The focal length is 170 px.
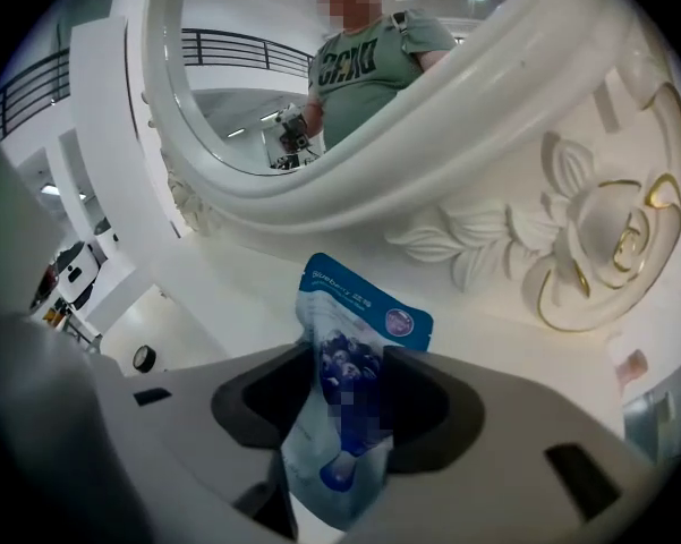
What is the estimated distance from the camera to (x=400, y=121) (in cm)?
5.8

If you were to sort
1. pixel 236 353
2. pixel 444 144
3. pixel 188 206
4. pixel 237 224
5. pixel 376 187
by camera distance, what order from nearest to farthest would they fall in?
pixel 444 144 → pixel 376 187 → pixel 236 353 → pixel 237 224 → pixel 188 206

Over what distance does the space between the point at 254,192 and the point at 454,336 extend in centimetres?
20.6

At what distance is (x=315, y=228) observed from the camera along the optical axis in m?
0.125

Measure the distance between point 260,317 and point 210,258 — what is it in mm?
168

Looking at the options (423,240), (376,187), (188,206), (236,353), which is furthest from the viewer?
(188,206)

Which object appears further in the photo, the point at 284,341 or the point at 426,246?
the point at 284,341

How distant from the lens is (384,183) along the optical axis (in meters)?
0.080

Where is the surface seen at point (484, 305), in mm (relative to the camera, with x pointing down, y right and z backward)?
(27, 112, -108)

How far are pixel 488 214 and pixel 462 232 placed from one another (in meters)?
0.018

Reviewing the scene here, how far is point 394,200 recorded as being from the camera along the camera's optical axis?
0.084 m

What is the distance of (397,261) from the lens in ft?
0.417

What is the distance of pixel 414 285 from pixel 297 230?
0.107m

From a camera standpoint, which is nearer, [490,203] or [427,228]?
[490,203]

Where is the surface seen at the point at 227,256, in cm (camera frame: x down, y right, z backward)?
(-2.2, -17.0, -22.9)

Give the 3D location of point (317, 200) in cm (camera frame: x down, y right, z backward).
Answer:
(-4.7, -1.5, -10.5)

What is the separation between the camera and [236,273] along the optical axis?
0.653 ft

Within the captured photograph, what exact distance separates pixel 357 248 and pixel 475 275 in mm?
91

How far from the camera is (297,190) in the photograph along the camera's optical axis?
110 mm

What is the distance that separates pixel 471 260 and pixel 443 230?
2.9 cm

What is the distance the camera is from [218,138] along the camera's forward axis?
0.555ft

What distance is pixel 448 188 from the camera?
69 mm
